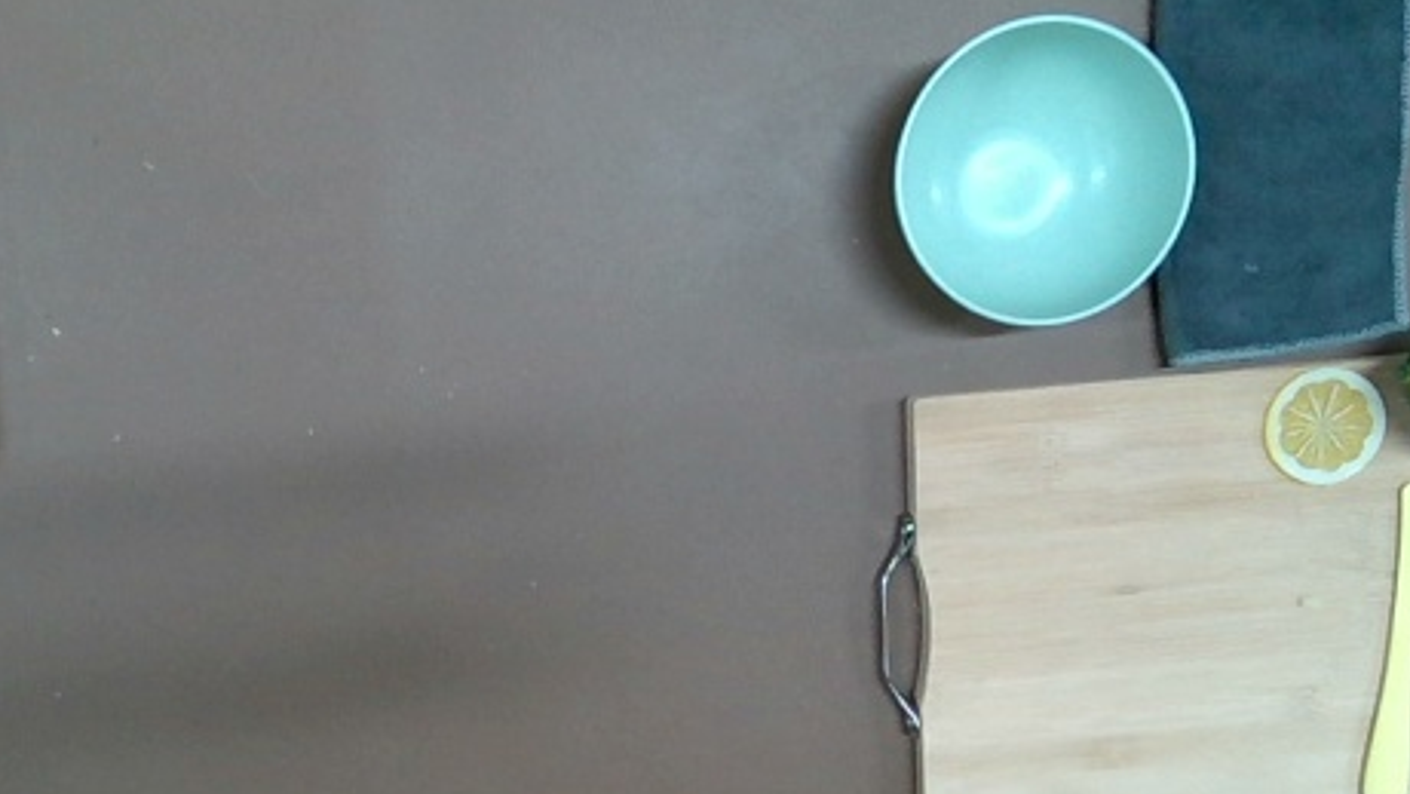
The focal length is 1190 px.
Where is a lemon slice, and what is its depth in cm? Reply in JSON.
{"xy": [1328, 415], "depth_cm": 57.6}
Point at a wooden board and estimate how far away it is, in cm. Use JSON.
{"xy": [1150, 614], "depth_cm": 59.8}
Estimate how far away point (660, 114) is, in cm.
56.7
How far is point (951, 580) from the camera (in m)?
0.595
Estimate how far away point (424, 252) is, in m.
0.579
